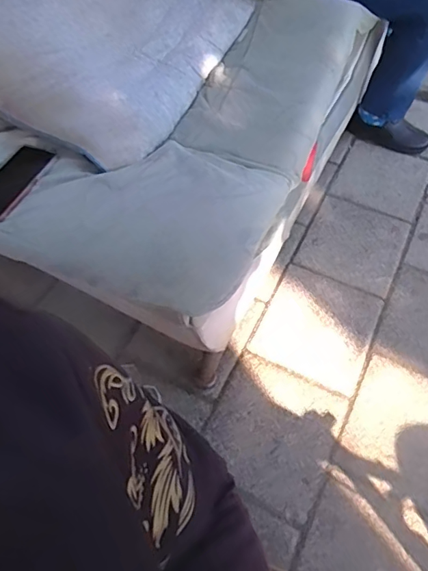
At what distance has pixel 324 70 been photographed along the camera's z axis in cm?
97.1

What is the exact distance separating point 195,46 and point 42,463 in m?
1.034

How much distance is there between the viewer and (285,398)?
3.459 ft

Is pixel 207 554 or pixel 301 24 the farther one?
pixel 301 24

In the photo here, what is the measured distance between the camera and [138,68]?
3.284 feet

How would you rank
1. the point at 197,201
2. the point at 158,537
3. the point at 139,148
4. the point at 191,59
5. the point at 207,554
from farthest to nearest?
1. the point at 191,59
2. the point at 139,148
3. the point at 197,201
4. the point at 207,554
5. the point at 158,537

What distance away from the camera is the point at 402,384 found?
1.041 m

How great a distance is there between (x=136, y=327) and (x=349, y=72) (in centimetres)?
81.1

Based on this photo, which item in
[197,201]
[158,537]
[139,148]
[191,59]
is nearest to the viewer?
[158,537]

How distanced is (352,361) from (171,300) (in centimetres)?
52.9

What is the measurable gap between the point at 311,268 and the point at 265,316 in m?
0.176

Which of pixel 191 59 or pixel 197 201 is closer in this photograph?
pixel 197 201

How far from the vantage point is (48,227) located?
30.44 inches

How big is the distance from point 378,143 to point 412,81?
0.776ft

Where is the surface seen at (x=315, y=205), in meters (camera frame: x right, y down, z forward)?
(0.279, -0.222, 1.286)

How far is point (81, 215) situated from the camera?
0.779m

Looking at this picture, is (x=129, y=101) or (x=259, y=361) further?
(x=259, y=361)

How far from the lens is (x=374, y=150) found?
137.5 centimetres

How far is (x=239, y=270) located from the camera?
0.720 m

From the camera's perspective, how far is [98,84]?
864mm

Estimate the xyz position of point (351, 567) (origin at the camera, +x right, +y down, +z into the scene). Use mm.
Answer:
(241, 476, 907)

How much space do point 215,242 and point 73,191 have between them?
265 mm

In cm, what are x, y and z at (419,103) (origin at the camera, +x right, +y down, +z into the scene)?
(65.1, -57.2, 140.3)
